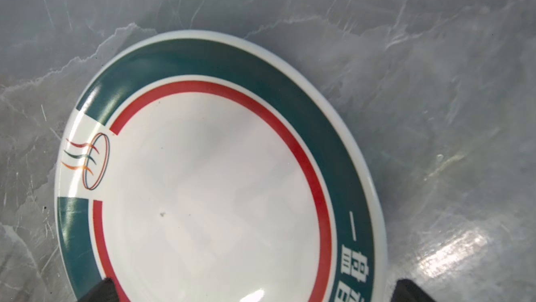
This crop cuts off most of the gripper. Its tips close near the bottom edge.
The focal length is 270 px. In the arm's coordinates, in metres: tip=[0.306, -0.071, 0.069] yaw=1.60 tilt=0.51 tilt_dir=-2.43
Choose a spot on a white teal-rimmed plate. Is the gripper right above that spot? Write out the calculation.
White teal-rimmed plate: at (218, 202)
Spot straight below the gripper: (286, 238)
Offset right in the picture ≈ -0.038 m
Offset up in the picture ≈ 0.013 m
Picture right, in the arm's axes = (cos(yaw), sin(yaw)) = (cos(1.60), sin(1.60)) = (-0.029, 1.000)
Picture up, in the arm's axes = (-sin(yaw), cos(yaw)) = (-1.000, -0.029)
Move = offset right · picture right + offset up · picture up = -0.038 · (-0.029, 1.000) + 0.013 · (-1.000, -0.029) = (-0.012, -0.038) m
New position = tip + move = (0.306, -0.071) + (-0.012, -0.038) = (0.294, -0.109) m
Length of the move = √((-0.012)² + (-0.038)²) = 0.040 m
Lined up (within 0.02 m)? 0.040 ≥ 0.02, so no
